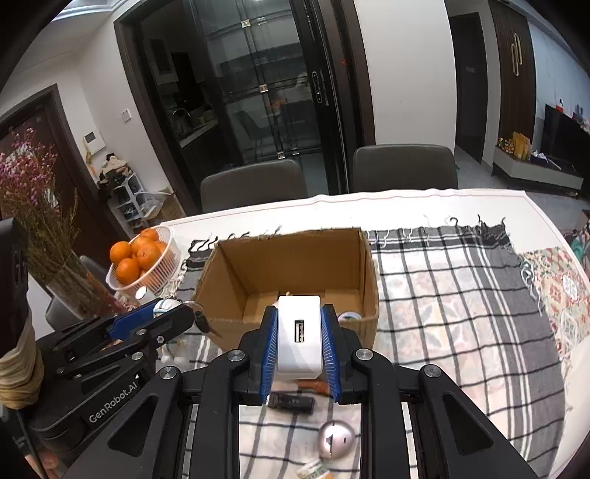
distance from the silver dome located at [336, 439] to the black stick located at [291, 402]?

approx. 8.1 cm

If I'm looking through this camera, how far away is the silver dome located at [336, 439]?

approx. 21.8 cm

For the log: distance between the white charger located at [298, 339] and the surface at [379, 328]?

approx. 28.5 cm

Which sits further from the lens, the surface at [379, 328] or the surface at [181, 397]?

the surface at [379, 328]

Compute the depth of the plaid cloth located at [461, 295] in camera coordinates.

approx. 34.6 cm

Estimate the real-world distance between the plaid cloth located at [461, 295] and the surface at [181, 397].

approx. 45.3 cm

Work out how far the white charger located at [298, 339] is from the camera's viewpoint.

approx. 11.1 cm

